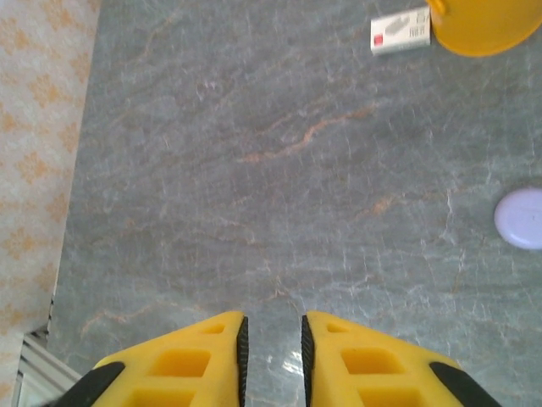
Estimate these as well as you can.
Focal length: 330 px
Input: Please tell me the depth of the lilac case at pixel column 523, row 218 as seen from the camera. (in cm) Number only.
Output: 25.9
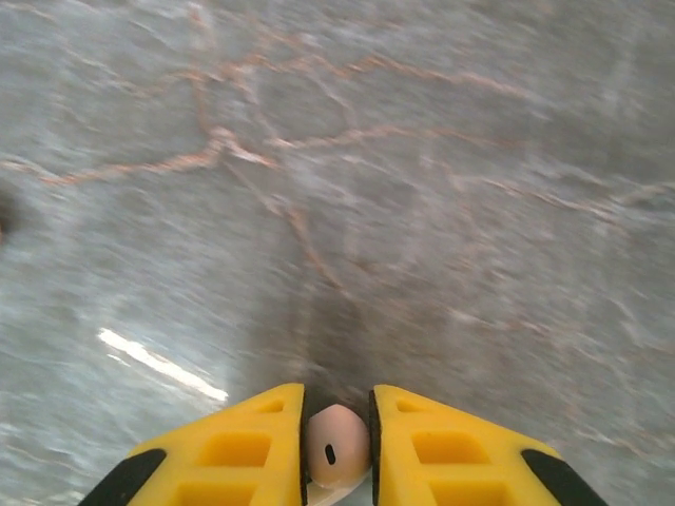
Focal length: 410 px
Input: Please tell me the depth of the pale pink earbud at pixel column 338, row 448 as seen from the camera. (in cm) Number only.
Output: 8.4
